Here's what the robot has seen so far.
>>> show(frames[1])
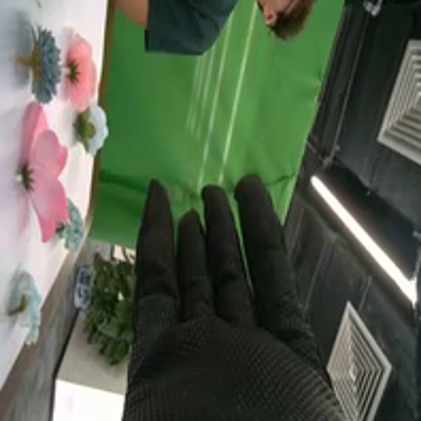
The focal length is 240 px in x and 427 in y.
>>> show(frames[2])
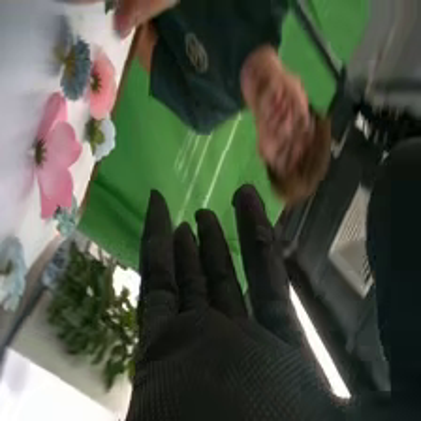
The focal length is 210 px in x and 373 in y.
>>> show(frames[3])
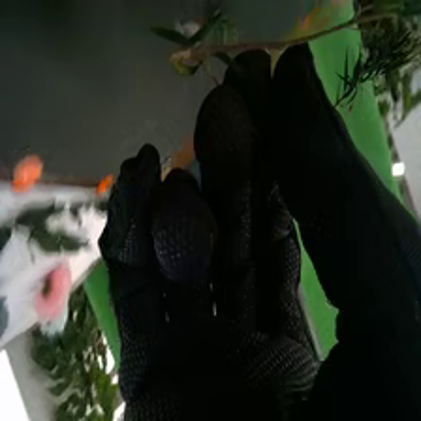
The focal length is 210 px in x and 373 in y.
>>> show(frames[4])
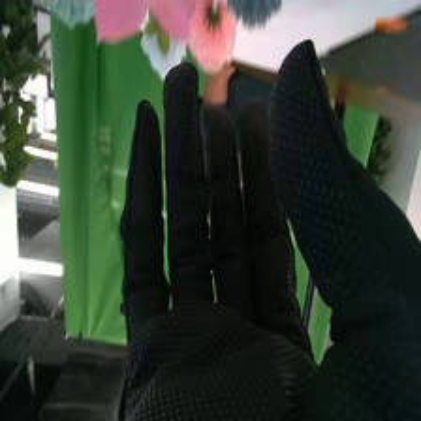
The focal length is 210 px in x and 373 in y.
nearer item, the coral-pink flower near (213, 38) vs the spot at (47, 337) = coral-pink flower near (213, 38)
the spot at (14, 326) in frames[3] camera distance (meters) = 0.33
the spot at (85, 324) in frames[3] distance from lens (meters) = 2.68
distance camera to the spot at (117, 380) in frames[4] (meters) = 2.49
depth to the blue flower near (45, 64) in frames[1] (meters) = 0.20
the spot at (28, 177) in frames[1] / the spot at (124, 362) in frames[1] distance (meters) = 3.15
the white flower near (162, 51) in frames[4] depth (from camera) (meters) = 0.22
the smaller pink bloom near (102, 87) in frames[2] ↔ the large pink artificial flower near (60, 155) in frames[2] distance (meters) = 0.09
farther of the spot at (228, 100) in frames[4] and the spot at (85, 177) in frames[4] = spot at (85, 177) in frames[4]
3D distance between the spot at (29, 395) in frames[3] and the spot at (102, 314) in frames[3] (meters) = 1.84
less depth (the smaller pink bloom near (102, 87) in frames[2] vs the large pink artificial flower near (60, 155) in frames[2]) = large pink artificial flower
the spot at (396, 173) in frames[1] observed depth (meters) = 2.10
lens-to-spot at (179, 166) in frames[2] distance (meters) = 1.48
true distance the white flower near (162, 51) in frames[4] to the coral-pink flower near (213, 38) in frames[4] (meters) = 0.06
